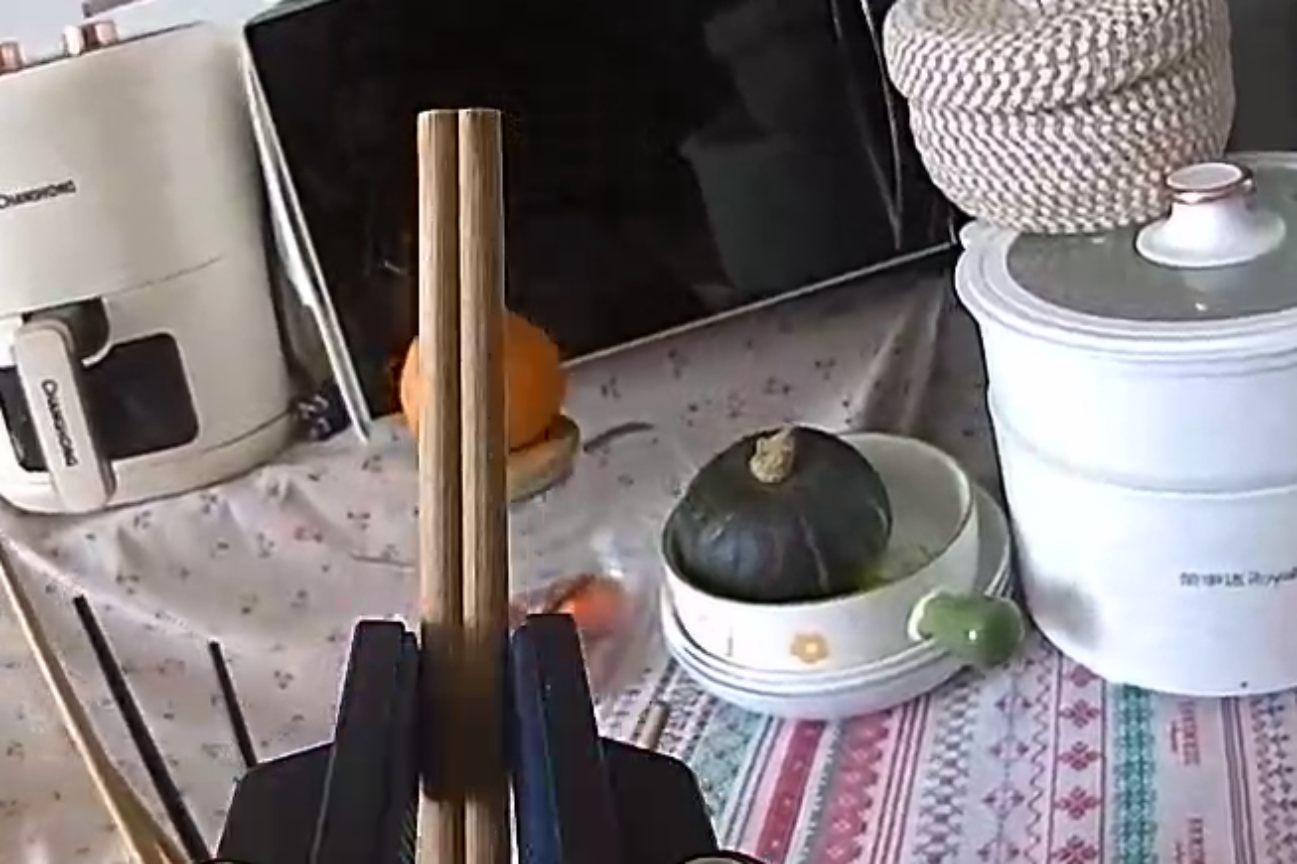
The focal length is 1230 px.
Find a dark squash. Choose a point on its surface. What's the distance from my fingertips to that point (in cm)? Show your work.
Where the fingertips would meet: at (482, 680), depth ≈ 12.9 cm
Dark squash: at (787, 519), depth ≈ 51.5 cm
Forward = object depth - fingertip depth = 51.5 - 12.9 = 38.6 cm
Right of the fingertips ≈ 13.5 cm
Down from the fingertips ≈ 4.0 cm
Straight-line distance = √(forward² + right² + down²) = √(38.6² + 13.5² + 4.0²) = 41.1 cm
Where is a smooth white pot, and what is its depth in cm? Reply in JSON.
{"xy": [1196, 483], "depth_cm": 39.1}
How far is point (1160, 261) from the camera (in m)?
0.45
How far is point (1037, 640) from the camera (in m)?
0.52
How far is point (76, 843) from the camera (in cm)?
76.2
